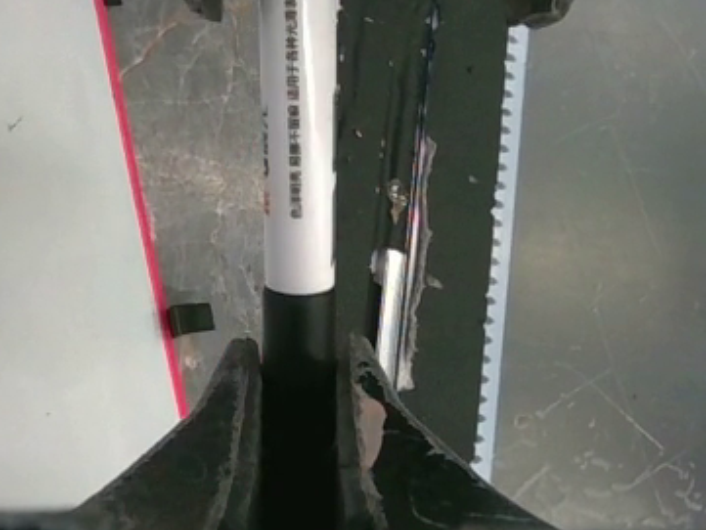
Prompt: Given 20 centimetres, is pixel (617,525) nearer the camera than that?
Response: no

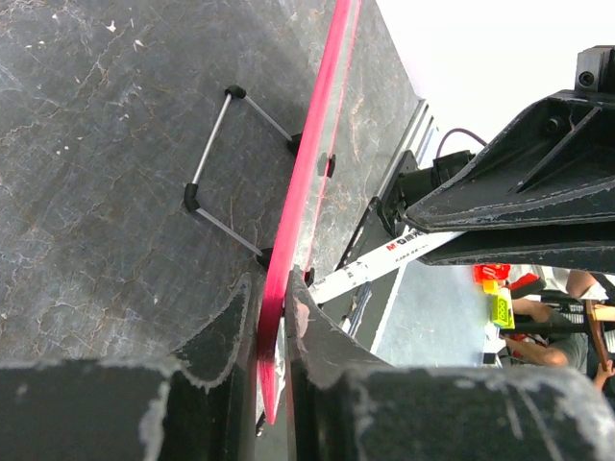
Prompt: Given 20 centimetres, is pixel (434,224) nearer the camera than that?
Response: yes

